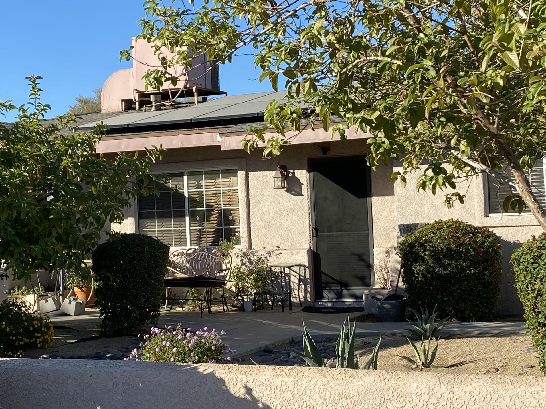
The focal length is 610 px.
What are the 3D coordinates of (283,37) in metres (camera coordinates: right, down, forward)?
(0.09, -1.45, 5.29)

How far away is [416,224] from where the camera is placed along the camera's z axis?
366 inches

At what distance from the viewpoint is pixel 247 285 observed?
1038 cm

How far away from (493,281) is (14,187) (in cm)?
595

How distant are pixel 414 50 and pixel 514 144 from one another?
5.74 ft

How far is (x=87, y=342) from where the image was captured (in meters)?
7.58

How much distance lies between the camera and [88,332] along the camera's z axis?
8594 mm

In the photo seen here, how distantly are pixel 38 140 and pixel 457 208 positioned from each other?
235 inches

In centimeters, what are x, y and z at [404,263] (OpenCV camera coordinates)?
(176, 79, 820)

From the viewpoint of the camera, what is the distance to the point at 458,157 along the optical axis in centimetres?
508

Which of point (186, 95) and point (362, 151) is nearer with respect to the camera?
point (362, 151)

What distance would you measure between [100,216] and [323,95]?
10.6 ft

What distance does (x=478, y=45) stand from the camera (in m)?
4.39

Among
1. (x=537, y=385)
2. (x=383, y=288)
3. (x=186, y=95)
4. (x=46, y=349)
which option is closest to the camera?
(x=537, y=385)

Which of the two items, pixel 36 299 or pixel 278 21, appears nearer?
pixel 278 21

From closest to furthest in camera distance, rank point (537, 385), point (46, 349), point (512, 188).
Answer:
point (537, 385) < point (512, 188) < point (46, 349)

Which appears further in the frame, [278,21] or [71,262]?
[71,262]

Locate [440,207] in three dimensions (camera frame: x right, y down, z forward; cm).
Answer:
(255, 4, 934)

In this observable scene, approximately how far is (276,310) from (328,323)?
1.75 metres

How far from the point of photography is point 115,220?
666cm

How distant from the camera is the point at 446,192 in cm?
910

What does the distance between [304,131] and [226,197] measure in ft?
8.53

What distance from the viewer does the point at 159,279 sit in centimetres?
800
